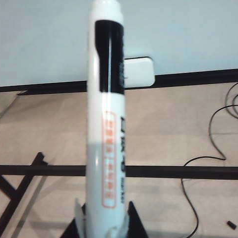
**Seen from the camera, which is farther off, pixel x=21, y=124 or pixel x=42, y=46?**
pixel x=21, y=124

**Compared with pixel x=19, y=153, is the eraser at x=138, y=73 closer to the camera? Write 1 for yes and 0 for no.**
1

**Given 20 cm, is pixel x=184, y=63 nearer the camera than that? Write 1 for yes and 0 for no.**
0

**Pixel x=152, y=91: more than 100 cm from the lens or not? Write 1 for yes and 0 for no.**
1

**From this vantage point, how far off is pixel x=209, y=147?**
112.8 cm

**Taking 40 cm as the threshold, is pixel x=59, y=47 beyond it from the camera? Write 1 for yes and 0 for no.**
1

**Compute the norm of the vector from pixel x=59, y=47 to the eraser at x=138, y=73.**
17.9 cm

